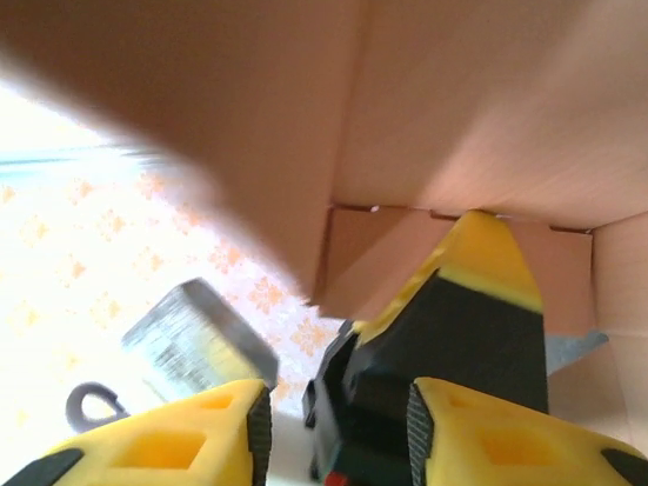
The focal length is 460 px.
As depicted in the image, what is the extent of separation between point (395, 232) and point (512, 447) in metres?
0.11

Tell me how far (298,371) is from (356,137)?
0.62 meters

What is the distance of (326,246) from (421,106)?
0.08 m

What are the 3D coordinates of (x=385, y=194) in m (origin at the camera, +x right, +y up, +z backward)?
(0.021, 0.017, -0.159)

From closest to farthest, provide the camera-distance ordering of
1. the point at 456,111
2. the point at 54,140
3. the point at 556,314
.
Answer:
the point at 456,111, the point at 556,314, the point at 54,140

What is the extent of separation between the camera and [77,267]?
2.440 feet

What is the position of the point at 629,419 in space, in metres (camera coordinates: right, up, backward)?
(0.109, -0.063, -0.162)

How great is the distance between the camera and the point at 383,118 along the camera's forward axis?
112 mm

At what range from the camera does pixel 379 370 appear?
13.5 centimetres

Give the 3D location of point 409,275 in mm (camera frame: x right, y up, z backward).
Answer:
(32, -12, -170)

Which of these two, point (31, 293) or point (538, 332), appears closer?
point (538, 332)

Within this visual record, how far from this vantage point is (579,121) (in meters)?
0.10

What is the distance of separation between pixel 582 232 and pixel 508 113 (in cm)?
8.8

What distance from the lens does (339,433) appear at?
126 mm

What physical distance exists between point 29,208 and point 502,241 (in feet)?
2.73

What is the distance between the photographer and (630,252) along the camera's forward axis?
148 mm

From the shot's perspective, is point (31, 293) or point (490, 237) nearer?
point (490, 237)

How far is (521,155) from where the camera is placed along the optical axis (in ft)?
0.40

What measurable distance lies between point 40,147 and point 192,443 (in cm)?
85.6

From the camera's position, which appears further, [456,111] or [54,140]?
[54,140]

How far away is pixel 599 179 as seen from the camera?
0.409 ft

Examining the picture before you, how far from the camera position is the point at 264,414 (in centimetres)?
8.8

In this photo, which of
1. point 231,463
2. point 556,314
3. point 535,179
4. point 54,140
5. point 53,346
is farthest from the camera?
point 54,140
